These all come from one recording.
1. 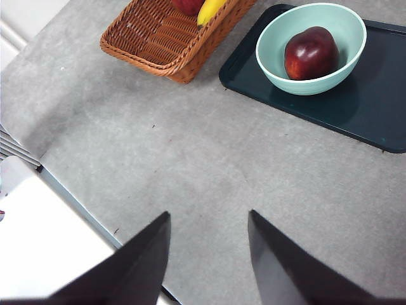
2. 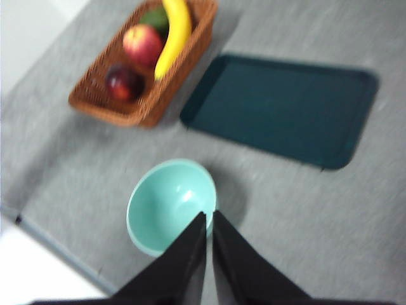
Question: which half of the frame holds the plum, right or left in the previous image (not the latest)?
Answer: Right.

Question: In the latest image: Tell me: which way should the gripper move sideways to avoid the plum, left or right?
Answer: Right.

